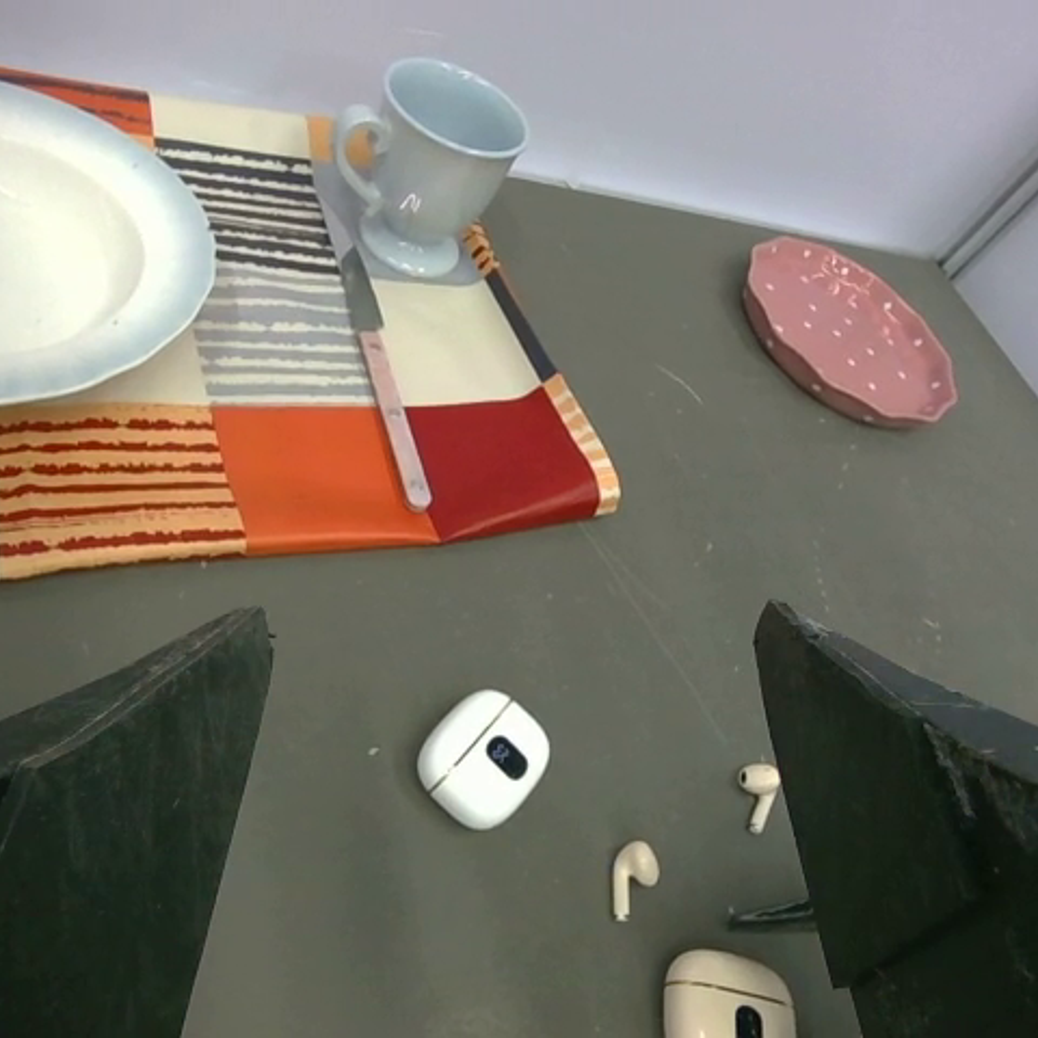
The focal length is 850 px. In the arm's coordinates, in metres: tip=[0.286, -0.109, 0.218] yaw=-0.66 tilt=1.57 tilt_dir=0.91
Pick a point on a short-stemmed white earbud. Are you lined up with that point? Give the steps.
Short-stemmed white earbud: pixel (634, 863)
Where the gripper would land, going straight down: (293, 921)
Offset right in the image: about 0.132 m
Offset up in the image: about 0.033 m
Image right, in the arm's axes = (cos(yaw), sin(yaw)) = (cos(-0.66), sin(-0.66)) = (0.790, -0.613)
Image up, in the arm's axes = (-sin(yaw), cos(yaw)) = (0.613, 0.790)
Move = offset right * image right + offset up * image up = 0.132 * (0.790, -0.613) + 0.033 * (0.613, 0.790) = (0.125, -0.055) m
Target = tip + move = (0.286, -0.109) + (0.125, -0.055) = (0.411, -0.164) m
Length of the move = sqrt(0.125^2 + (-0.055)^2) = 0.137 m
Lined up (within 0.02 m)? 0.137 >= 0.02, so no
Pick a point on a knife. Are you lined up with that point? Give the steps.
Knife: pixel (366, 314)
Where the gripper would land, going straight down: (293, 921)
Offset right in the image: about -0.016 m, ignoring height (the point only appears right of the landing spot because of the viewpoint)
Offset up in the image: about 0.313 m
Image right, in the arm's axes = (cos(yaw), sin(yaw)) = (cos(-0.66), sin(-0.66)) = (0.790, -0.613)
Image up, in the arm's axes = (-sin(yaw), cos(yaw)) = (0.613, 0.790)
Move = offset right * image right + offset up * image up = -0.016 * (0.790, -0.613) + 0.313 * (0.613, 0.790) = (0.179, 0.257) m
Target = tip + move = (0.286, -0.109) + (0.179, 0.257) = (0.465, 0.148) m
Length of the move = sqrt(0.179^2 + 0.257^2) = 0.313 m
Lined up (within 0.02 m)? 0.313 >= 0.02, so no
